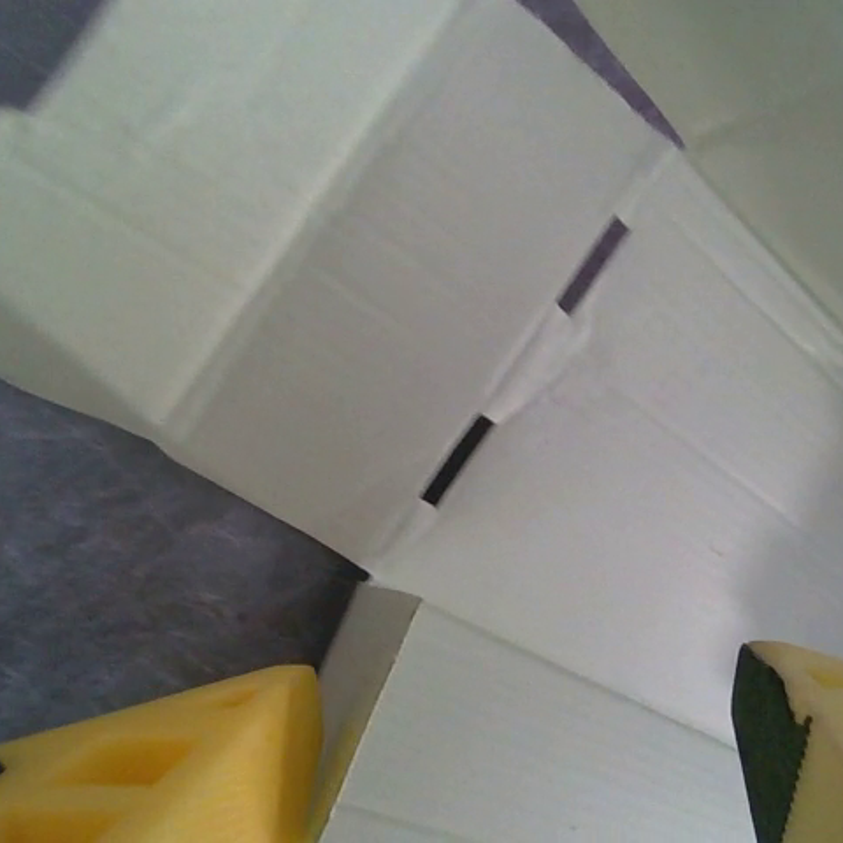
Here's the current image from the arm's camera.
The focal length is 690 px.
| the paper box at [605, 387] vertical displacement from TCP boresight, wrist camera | Up by 0.013m |
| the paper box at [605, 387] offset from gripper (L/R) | Right by 0.017m |
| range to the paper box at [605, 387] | 0.152m |
